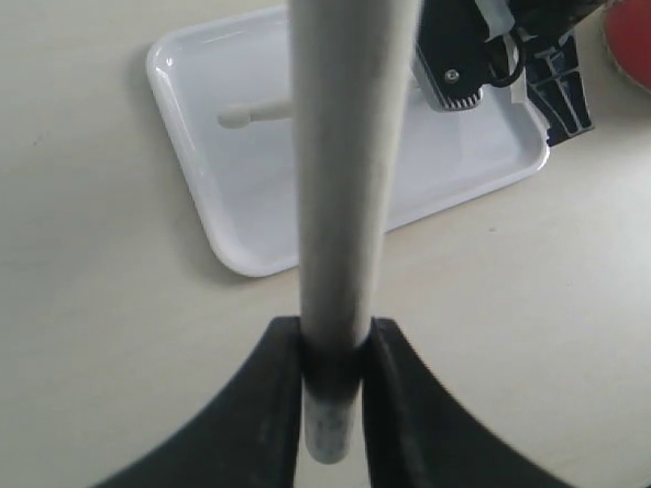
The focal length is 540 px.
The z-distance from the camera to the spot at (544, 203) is 15.5 in.
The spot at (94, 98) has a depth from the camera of 14.9 in.
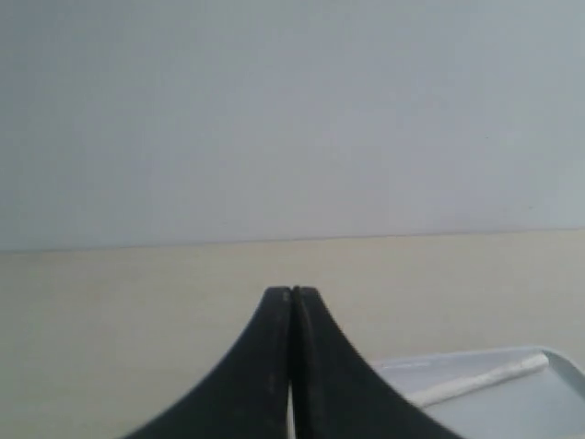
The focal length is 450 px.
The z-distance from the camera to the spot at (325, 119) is 25.1 in.
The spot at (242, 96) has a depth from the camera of 24.0 in.
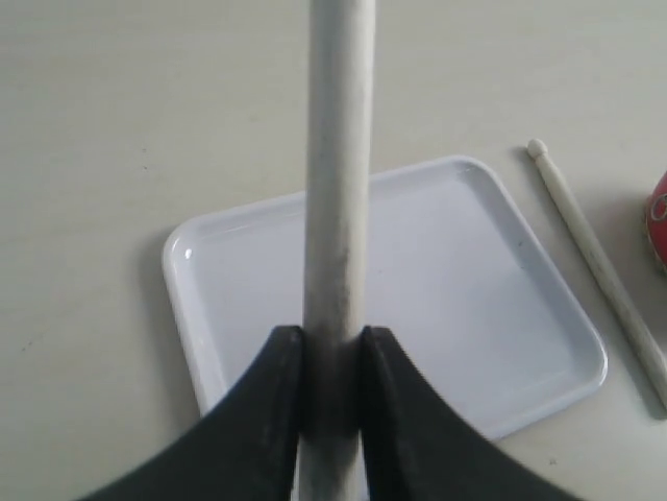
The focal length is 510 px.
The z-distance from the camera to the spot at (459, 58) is 19.2 in.
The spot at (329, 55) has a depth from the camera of 4.1 in.
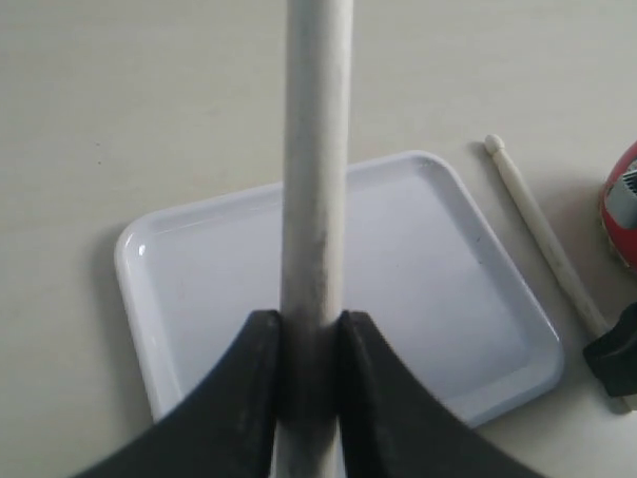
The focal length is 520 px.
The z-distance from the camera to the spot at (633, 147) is 15.2 in.
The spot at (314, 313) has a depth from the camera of 4.2 in.
